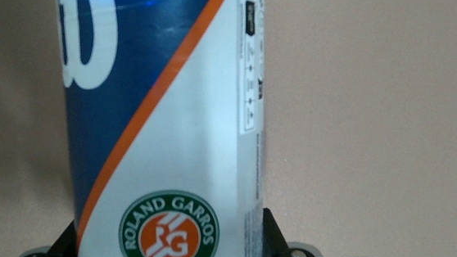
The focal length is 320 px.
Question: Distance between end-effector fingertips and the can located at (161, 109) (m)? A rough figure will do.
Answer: 0.09

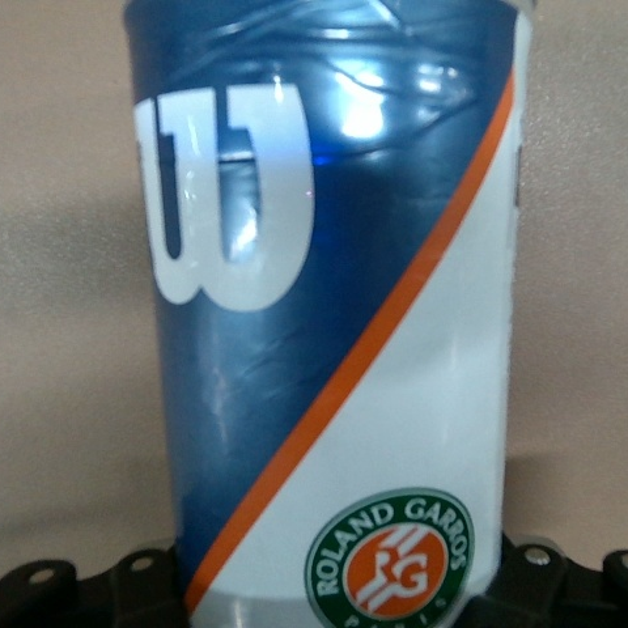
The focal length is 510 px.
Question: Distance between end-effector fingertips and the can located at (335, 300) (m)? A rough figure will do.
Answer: 0.11

